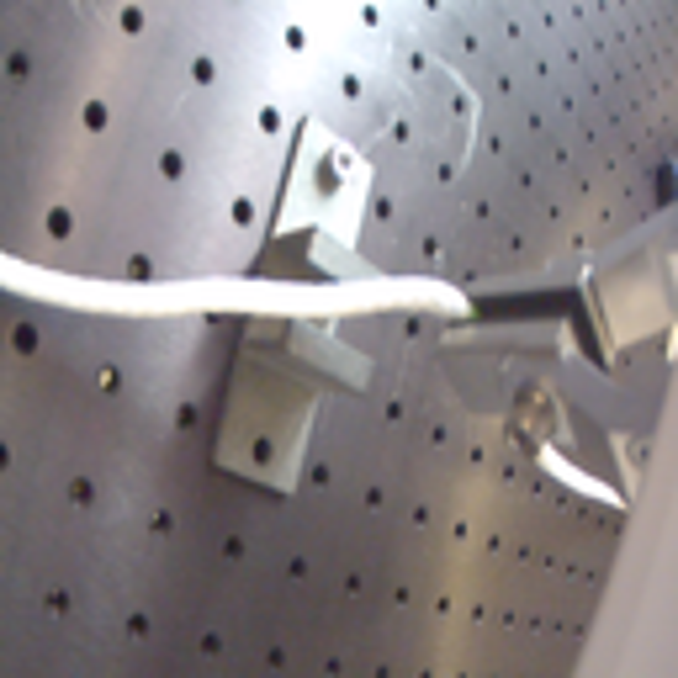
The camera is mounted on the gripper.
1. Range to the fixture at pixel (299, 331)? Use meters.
roughly 0.145 m
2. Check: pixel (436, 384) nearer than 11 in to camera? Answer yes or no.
yes
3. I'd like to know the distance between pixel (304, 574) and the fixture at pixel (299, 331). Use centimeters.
roughly 7.1 cm
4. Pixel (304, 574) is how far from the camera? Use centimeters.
roughly 18.1 cm
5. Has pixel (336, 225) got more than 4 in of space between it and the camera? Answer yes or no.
yes
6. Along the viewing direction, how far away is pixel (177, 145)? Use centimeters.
roughly 15.1 cm
